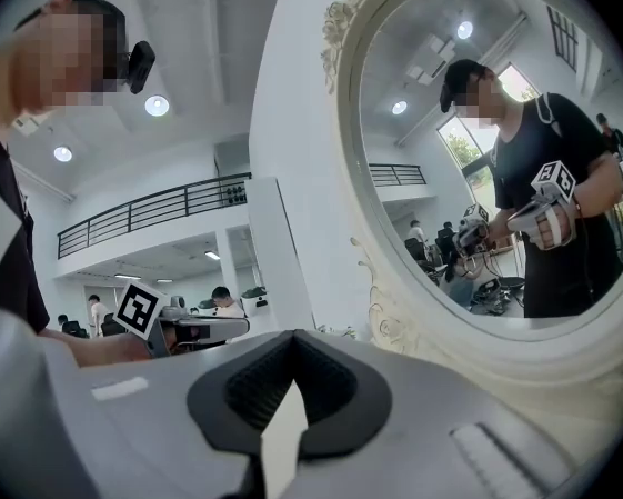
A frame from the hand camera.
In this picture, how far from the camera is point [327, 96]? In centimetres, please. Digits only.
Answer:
32.7
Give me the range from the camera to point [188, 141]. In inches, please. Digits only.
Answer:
132.0
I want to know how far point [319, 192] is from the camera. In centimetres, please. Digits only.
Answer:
57.9
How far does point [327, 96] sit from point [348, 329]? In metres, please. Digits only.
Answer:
0.640
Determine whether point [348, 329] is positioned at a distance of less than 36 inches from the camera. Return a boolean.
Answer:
True
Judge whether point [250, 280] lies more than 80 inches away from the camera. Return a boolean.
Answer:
True
